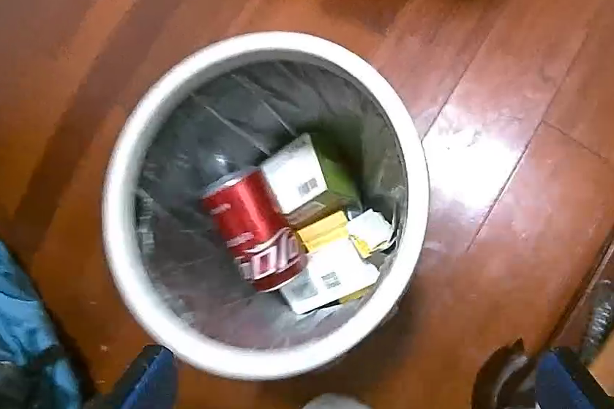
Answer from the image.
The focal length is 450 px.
Input: From the camera, how far is the can near (268, 252)?
Output: Somewhere near 40.3cm.
Input: Not the length, the width: how wide is the can near (268, 252)?
Output: 5.9cm, roughly.
Input: I'd like the real length of the can near (268, 252), please.
Output: Around 11.2cm long.
